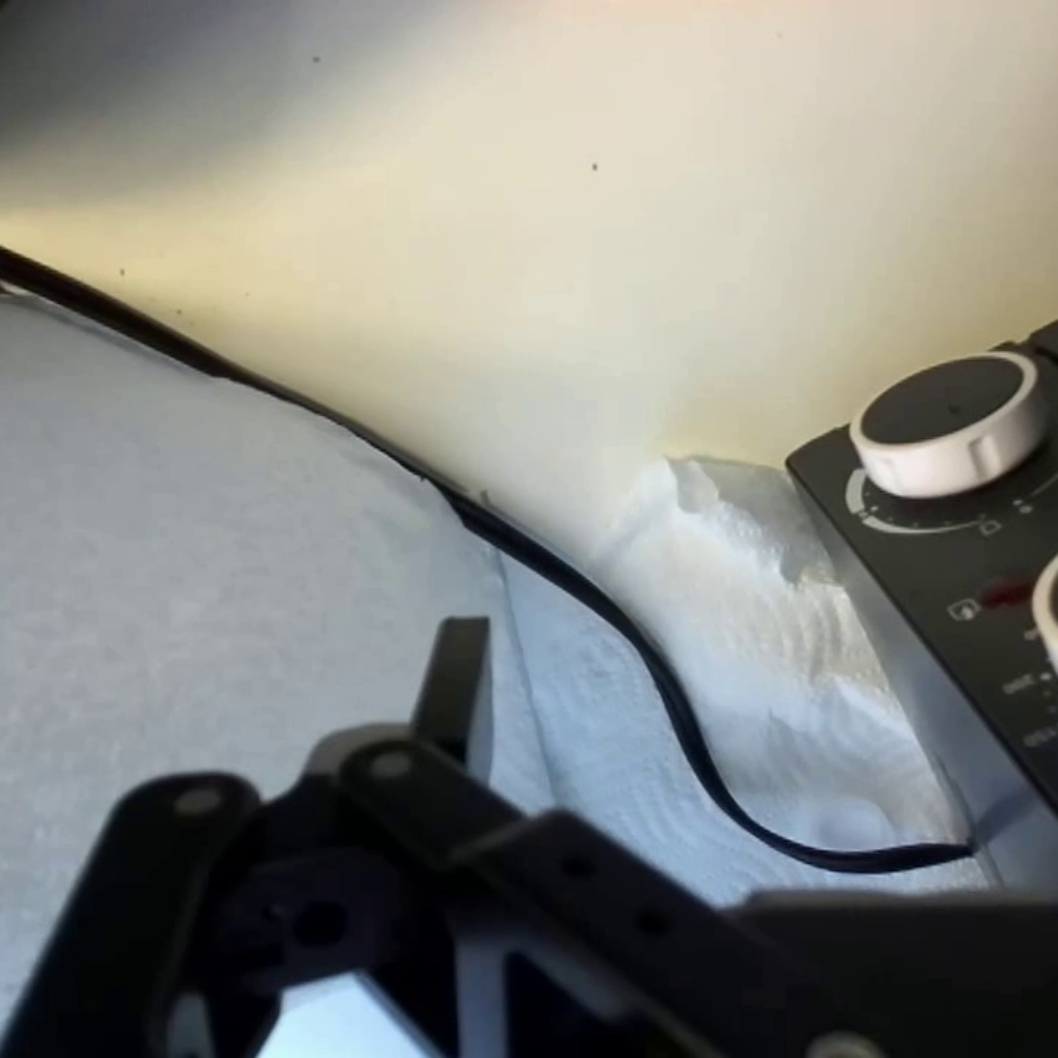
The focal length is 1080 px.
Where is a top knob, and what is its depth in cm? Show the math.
Location: (949, 428)
Edge pixels: (860, 458), (1039, 398)
Size in pixels = √((1039 − 860)² + (458 − 398)²) = 189 px
Real size ≈ 3.9 cm
Distance = focal length × real size / size in pixels = 1080 × 3.9 / 189 = 22.3 cm
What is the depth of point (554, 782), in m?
0.345
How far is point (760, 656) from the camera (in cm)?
32.3
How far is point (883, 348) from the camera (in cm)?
30.4
